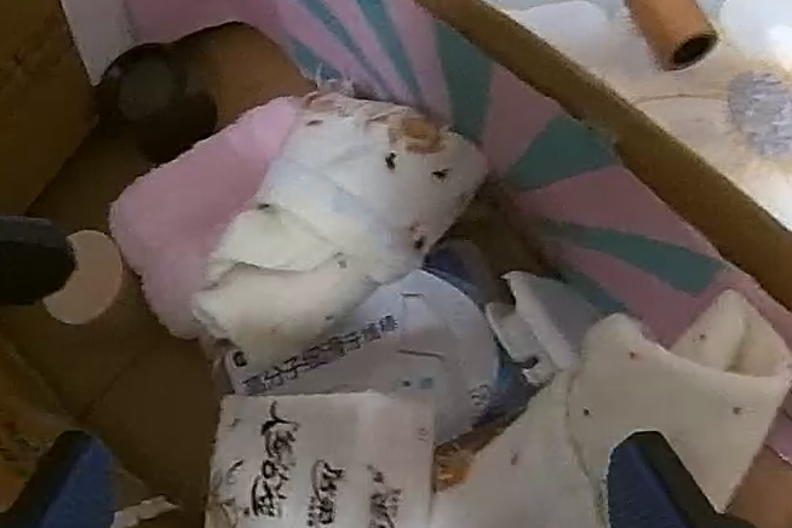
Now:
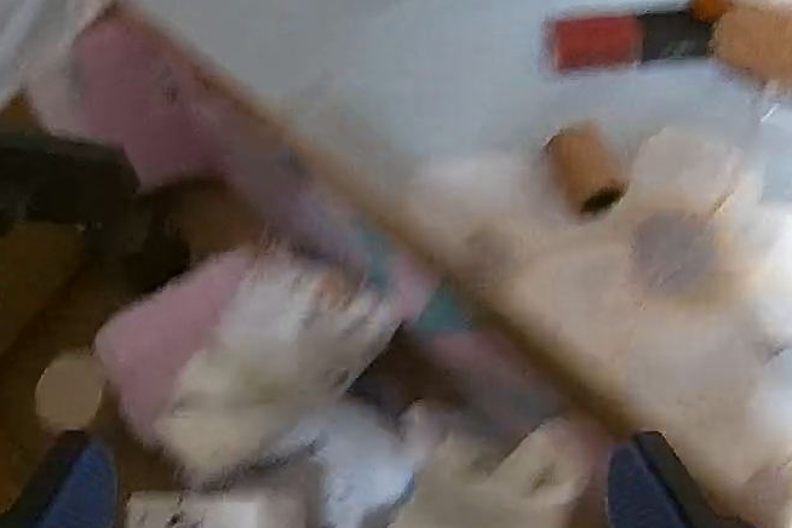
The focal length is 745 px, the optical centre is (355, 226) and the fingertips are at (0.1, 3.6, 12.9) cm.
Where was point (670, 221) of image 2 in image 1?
[762, 78]
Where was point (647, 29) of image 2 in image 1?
out of view
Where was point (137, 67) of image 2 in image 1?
out of view
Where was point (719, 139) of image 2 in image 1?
out of view
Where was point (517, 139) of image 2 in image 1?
out of view
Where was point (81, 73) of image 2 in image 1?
out of view
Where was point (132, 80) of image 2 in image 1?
out of view
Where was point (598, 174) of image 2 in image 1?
[685, 24]
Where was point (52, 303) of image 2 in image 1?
[55, 181]
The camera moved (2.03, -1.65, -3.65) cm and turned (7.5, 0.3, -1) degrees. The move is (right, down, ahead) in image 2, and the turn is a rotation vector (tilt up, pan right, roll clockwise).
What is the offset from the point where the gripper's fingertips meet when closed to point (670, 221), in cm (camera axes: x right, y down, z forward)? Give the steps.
In image 1: (762, 78)
Lens distortion: too large to triangulate
Estimated depth ≈ 27.2 cm
Right of the camera ≈ 12.3 cm
Down from the camera ≈ -0.2 cm
From the fingertips = (right, down, depth) - fingertips = (12.3, -0.2, 27.2) - (0.1, 3.6, 12.9) = (12.2, -3.8, 14.3) cm
Between the fingers? no
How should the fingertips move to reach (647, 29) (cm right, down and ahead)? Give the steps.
In image 1: out of view, so can't triangulate
Estimated depth ≈ 30.1 cm
Right of the camera ≈ 12.8 cm
Down from the camera ≈ -8.7 cm
From the fingertips = (right, down, depth) - fingertips = (12.8, -8.7, 30.1) - (0.1, 3.6, 12.9) = (12.7, -12.3, 17.2) cm
Between the fingers? no
